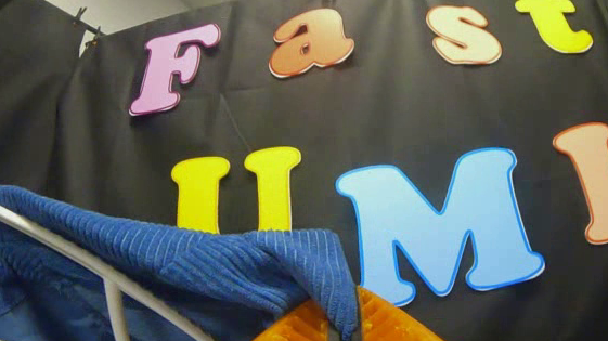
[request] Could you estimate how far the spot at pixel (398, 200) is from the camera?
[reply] 23.2 inches
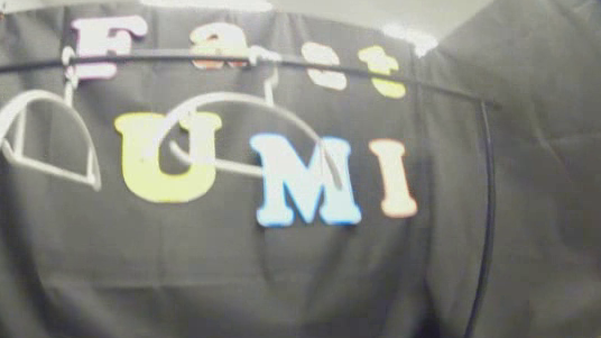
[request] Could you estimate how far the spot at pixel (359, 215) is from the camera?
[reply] 45.3 inches
